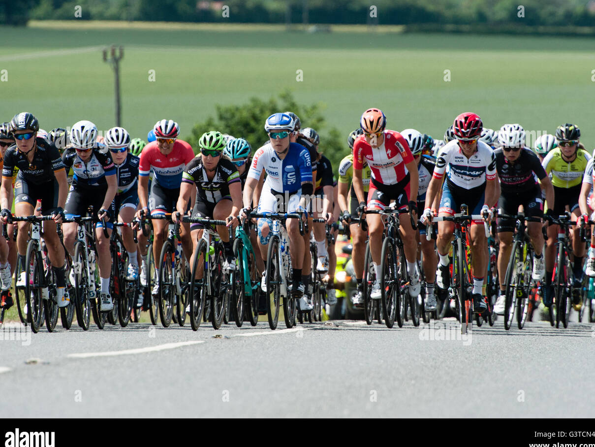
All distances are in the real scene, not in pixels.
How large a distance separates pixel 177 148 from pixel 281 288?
105 inches

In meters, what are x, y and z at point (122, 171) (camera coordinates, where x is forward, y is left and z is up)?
(11.63, 2.10, 0.62)

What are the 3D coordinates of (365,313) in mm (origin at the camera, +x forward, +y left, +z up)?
(10182, -716, -949)

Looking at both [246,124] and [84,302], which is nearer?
[84,302]

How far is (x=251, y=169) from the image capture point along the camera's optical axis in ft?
32.6

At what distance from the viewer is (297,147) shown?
10081mm

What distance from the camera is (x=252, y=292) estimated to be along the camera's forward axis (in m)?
10.1

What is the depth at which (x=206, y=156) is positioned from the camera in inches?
399

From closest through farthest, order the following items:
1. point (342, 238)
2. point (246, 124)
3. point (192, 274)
point (192, 274) → point (342, 238) → point (246, 124)

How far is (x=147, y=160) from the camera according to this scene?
11.2 meters

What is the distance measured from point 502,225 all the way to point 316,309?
2534 mm

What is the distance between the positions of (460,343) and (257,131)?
5391 cm

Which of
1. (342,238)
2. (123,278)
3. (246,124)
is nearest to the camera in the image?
(123,278)

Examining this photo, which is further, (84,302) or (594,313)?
(594,313)

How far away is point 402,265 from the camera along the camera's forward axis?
34.2 feet

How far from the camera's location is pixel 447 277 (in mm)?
10587

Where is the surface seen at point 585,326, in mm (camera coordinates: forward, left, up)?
(12086, -3609, -1281)

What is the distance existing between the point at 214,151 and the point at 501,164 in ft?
11.3

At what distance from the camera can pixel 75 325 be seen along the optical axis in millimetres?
10987

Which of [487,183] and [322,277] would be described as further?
[322,277]

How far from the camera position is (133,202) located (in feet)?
38.3

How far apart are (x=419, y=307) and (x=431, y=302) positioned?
291 millimetres

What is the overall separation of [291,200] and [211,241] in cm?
97
